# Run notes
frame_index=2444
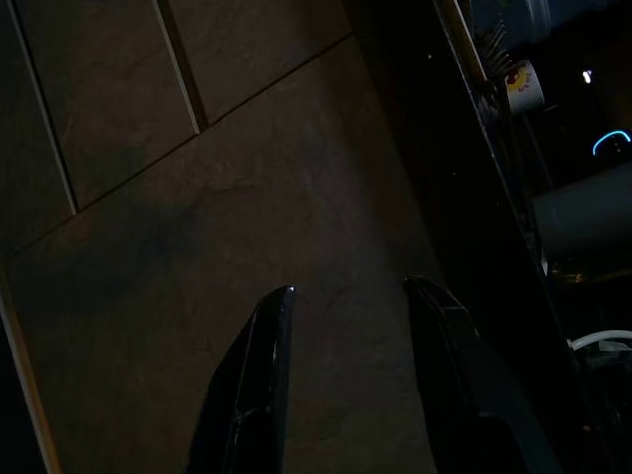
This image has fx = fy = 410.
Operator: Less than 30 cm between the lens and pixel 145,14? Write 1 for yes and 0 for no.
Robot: 0
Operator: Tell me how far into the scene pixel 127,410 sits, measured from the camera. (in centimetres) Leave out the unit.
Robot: 52.7
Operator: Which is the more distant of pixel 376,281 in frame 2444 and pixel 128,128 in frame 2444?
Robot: pixel 128,128 in frame 2444
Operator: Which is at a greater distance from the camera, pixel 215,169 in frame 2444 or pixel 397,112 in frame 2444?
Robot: pixel 215,169 in frame 2444
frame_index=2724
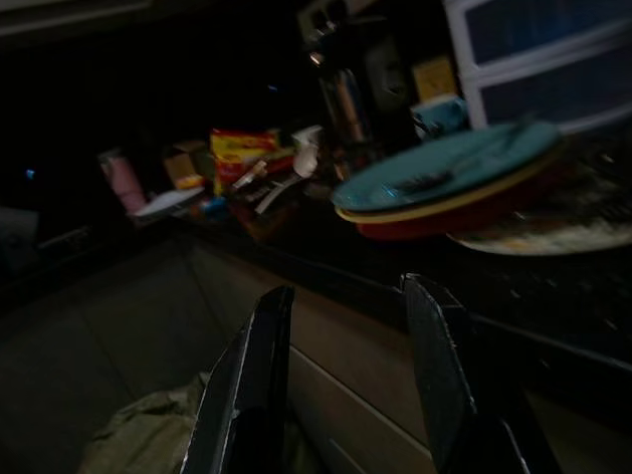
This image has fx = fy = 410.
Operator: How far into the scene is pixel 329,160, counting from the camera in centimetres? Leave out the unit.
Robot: 79.8
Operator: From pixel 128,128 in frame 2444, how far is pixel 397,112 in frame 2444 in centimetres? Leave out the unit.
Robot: 34.7
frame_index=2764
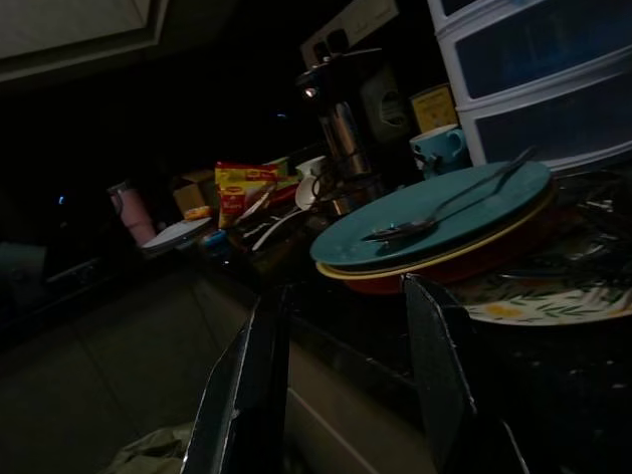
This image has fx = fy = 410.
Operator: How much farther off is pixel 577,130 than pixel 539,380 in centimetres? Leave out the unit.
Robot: 25.3
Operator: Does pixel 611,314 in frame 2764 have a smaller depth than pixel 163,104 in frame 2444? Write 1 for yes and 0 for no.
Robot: 1
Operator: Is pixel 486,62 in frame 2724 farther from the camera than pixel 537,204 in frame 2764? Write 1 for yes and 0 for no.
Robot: 1
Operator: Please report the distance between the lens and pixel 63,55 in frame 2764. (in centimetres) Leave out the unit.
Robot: 114.1
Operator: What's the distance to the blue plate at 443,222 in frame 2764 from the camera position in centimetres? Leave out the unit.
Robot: 34.6
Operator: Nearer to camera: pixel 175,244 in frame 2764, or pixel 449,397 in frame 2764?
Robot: pixel 449,397 in frame 2764
